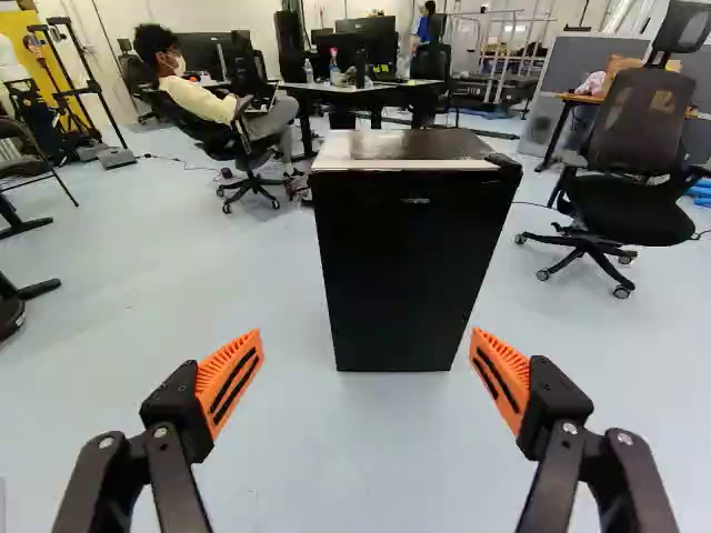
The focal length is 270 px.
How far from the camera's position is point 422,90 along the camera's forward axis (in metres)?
2.26

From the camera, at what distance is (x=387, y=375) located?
3.468 ft

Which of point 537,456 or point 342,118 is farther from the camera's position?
point 342,118

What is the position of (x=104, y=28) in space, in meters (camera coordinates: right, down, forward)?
(-4.312, -4.124, 4.062)

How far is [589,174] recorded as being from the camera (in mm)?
1399

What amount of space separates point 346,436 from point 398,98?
245.1 cm

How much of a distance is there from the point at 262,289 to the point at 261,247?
45.1 centimetres

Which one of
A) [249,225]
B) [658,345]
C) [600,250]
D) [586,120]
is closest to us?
[658,345]

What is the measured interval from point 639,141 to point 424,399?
1599mm

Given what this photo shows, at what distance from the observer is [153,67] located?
1.25 meters

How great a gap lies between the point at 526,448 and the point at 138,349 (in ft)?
5.09

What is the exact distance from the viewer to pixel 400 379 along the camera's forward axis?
3.430ft

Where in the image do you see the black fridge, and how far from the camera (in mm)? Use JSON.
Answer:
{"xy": [411, 267], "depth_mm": 734}

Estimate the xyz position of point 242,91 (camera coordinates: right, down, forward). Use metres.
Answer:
(-1.225, -1.845, 2.587)

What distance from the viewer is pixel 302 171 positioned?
9.672ft

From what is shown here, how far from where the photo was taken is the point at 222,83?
2706 mm

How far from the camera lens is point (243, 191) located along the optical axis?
2277mm

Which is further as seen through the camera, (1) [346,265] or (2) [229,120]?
(2) [229,120]
